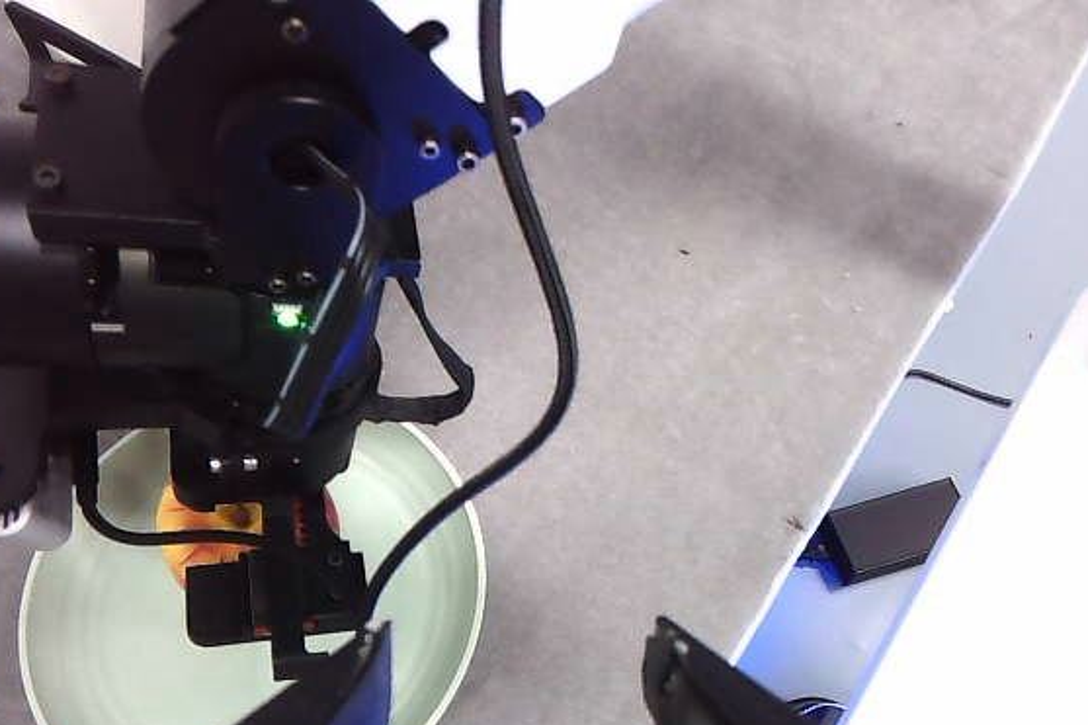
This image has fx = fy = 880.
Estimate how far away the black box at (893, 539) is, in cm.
117.3
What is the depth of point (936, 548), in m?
0.404
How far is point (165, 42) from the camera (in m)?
0.168
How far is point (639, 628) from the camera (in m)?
0.400
